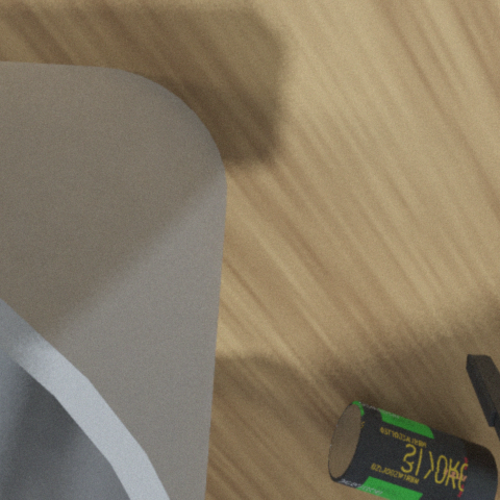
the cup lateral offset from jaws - 1.3 cm left
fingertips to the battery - 4.6 cm
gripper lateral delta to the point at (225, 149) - 1.8 cm left
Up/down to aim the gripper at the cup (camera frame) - Up
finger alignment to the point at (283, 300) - 0.4 cm left and 1.4 cm up
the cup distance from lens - 4.1 cm
